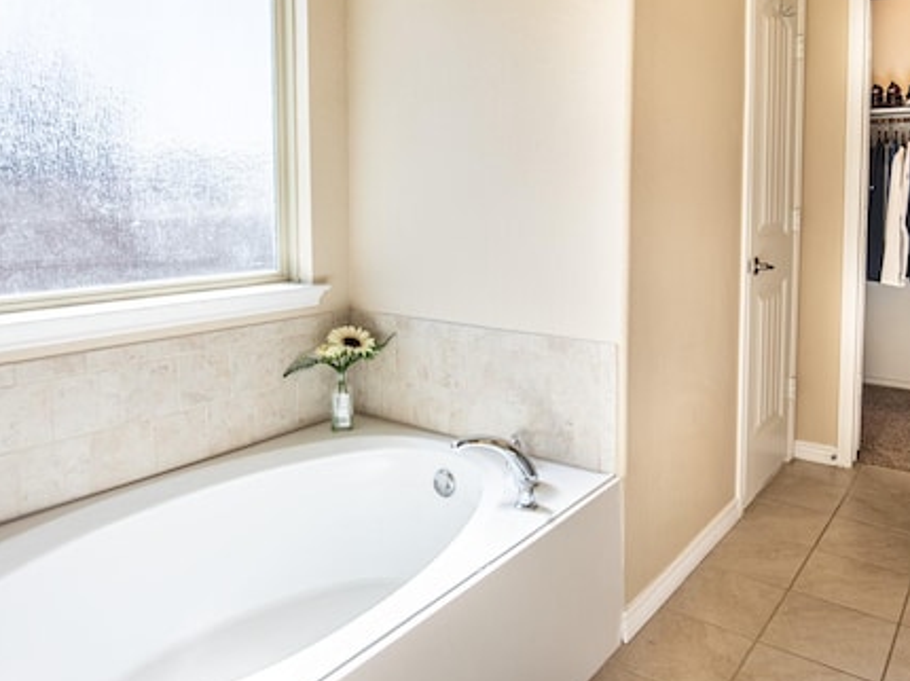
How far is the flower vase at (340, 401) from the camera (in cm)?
233.4
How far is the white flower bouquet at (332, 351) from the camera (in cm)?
229.7
